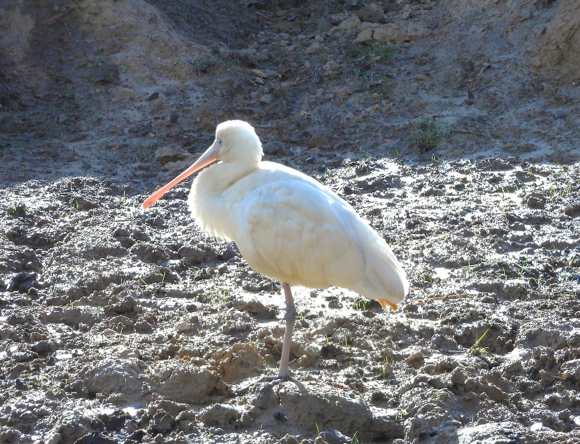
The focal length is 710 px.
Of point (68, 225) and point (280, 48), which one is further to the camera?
point (280, 48)

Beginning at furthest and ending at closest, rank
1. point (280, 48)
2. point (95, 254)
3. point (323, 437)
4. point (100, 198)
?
point (280, 48) → point (100, 198) → point (95, 254) → point (323, 437)

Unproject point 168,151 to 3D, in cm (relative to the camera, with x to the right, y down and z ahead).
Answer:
(-154, -89, 905)

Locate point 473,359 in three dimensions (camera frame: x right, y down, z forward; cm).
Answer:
(138, 103, 537)

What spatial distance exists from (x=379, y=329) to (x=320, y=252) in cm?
105

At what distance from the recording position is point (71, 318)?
592cm

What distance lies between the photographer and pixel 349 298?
21.2 ft

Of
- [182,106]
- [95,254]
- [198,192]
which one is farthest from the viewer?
[182,106]

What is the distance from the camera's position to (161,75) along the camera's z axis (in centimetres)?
1056

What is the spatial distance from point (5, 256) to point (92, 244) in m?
0.80

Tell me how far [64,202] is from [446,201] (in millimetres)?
4294

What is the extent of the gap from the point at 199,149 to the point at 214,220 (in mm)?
3782

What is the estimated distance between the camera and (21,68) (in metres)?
10.3

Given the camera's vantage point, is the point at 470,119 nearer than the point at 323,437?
No

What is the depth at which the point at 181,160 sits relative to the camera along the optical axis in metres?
9.02

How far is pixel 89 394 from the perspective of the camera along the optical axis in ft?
16.3

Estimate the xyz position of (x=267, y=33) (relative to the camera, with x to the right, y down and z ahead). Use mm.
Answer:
(-397, -3265, 12352)

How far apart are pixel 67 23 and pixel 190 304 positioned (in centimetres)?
628

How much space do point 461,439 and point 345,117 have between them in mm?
6215

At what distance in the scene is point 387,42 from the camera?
11391mm

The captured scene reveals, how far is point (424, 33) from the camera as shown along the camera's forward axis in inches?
450

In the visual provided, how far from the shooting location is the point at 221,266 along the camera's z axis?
23.0ft

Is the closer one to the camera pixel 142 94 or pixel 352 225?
pixel 352 225
